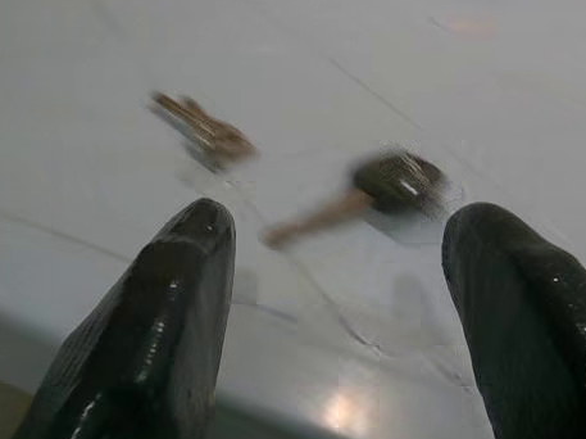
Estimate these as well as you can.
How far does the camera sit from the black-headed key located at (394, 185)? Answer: From the look of it, the black-headed key located at (394, 185) is 7.5 in from the camera.
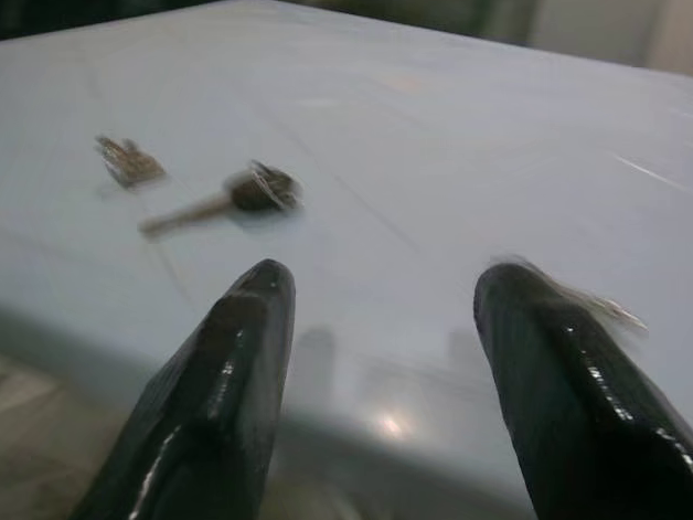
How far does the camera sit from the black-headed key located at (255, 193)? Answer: From the look of it, the black-headed key located at (255, 193) is 7.8 in from the camera.
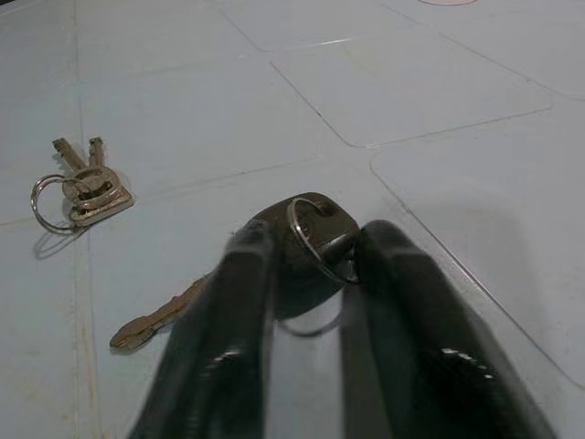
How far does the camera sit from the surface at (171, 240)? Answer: From the look of it, the surface at (171, 240) is 4.7 in from the camera.
